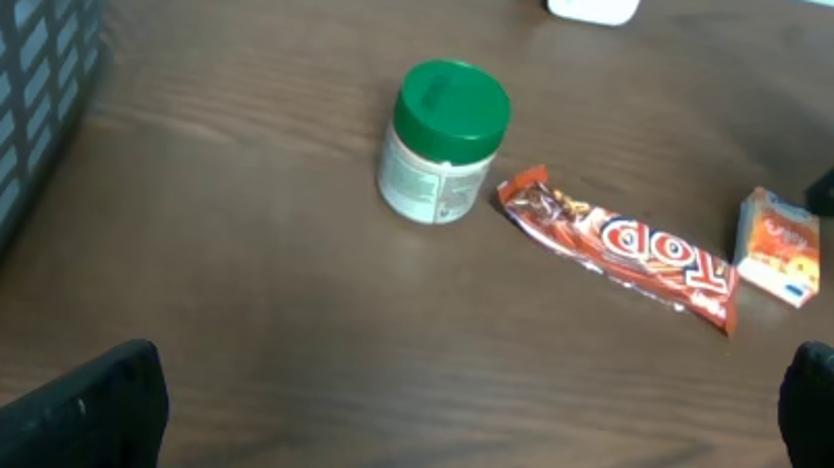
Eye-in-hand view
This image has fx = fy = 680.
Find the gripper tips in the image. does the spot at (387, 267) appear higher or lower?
higher
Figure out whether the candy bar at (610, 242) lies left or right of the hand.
right
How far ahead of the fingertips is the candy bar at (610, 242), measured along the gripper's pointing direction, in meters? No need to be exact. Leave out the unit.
0.29
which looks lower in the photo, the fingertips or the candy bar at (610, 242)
the fingertips
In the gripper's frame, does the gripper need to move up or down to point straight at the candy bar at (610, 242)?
down
